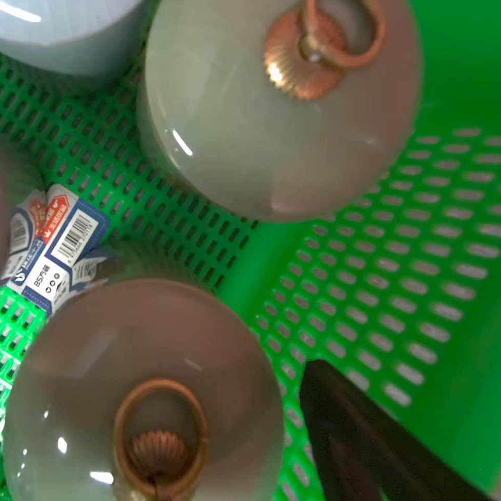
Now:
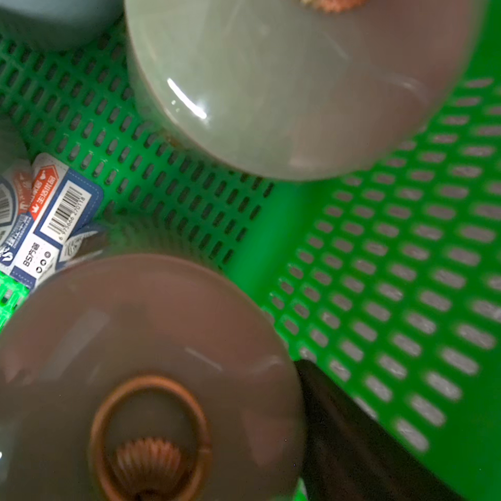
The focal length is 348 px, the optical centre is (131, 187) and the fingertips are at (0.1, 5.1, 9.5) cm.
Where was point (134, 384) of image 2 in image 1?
[149, 385]
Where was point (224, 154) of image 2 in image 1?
[221, 200]
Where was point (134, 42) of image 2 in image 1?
[151, 109]
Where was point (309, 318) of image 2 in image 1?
[290, 338]
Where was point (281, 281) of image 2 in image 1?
[267, 305]
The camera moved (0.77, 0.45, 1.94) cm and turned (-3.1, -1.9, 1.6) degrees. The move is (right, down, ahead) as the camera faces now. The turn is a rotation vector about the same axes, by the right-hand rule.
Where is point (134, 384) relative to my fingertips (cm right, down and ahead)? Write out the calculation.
Match in image 1: (149, 385)
Lens distortion: small
Corrected for the turn = (149, 385) rotated by (3.1, 1.9, -1.6) degrees = (165, 361)
Parallax in x = 165 - 134 = 31 px
Pixels from centre = 165 - 131 = 34 px
Depth = (focal length * move right - pixels from centre * move ahead) / parallax = (348 * 0.77 - 34 * 1.94) / 31 = (267.96 - 65.96) / 31 = 202 / 31 = 6.5 cm
Right of the camera: about 0.1 cm
Down from the camera: about 3.5 cm
Offset = (right, down, depth) - fingertips = (0.1, 3.5, 6.5) - (0.1, 5.1, 9.5) = (0.0, -1.6, -3.0) cm
Would closing now pinch that exact spot? no
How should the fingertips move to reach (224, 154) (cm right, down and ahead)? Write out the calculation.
Match in image 1: (221, 200)
Lens distortion: small, but non-square pixels can throw off triangulation
Estimated depth: about 8.0 cm
Right of the camera = (x - centre x) * depth / focal length = (224 - 131) * 8.0 / 348 = 2.1 cm
Down from the camera = (y - centre y) * depth / focal length = (154 - 187) * 8.0 / 348 = -0.8 cm
Offset = (right, down, depth) - fingertips = (2.1, -0.8, 8.0) - (0.1, 5.1, 9.5) = (2.0, -5.9, -1.5) cm
Would closing now pinch that exact spot? no
